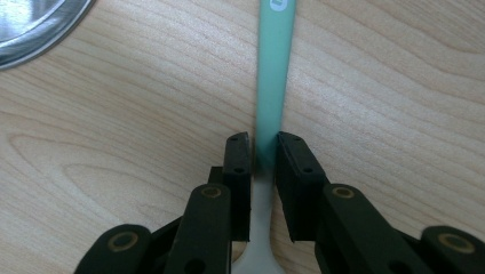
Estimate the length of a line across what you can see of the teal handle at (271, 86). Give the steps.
Physical size: about 1.1 cm
Opposite edges: (257, 86), (285, 87)
Size in the image = sqrt((285 - 257)^2 + (87 - 86)^2) = 28 px
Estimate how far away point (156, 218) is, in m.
0.122
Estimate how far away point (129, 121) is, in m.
0.115
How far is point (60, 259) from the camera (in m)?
0.127
